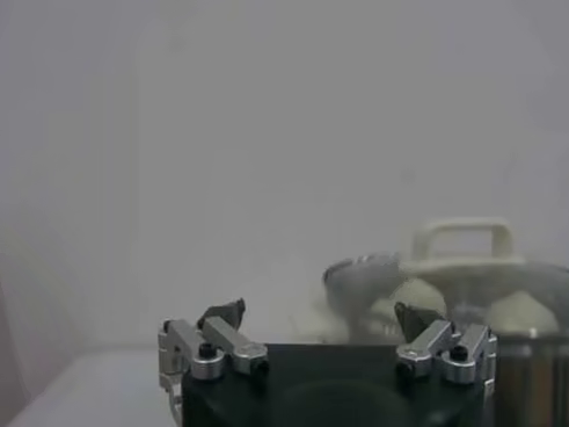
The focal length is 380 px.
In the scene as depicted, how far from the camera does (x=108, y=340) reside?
737 millimetres

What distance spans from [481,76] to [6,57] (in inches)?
34.67

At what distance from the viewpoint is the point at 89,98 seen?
2.335 feet

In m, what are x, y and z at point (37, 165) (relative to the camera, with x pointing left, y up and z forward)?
(0.447, 0.087, 0.717)

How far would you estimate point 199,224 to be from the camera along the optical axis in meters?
0.733

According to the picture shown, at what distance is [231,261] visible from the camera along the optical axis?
2.425 feet

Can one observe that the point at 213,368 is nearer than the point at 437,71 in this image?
Yes

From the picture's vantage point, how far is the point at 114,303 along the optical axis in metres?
0.736

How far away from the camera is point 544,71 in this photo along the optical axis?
72.4 cm

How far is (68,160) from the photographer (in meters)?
0.718

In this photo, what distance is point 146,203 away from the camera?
727 millimetres

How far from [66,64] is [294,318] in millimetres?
641

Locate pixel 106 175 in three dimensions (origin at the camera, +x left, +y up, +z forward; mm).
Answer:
(328, 69, 721)

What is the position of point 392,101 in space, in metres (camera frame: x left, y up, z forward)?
(-0.210, 0.217, 0.730)

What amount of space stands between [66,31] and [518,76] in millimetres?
856

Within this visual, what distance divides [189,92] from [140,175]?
0.179 m

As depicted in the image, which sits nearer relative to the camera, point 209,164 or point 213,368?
point 213,368

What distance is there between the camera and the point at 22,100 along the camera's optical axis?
0.708 m

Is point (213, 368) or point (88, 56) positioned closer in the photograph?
point (213, 368)

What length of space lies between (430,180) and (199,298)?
0.506 meters

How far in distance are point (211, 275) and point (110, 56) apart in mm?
440
